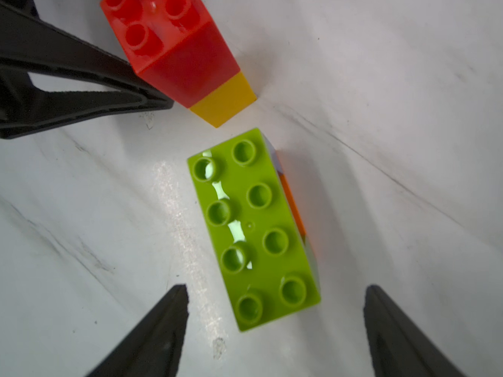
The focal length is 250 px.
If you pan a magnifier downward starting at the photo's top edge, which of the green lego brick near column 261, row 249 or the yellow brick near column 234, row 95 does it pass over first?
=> the yellow brick
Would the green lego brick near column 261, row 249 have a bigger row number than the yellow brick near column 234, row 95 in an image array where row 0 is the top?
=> yes
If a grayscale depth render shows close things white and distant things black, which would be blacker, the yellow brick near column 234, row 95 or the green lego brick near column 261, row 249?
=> the yellow brick
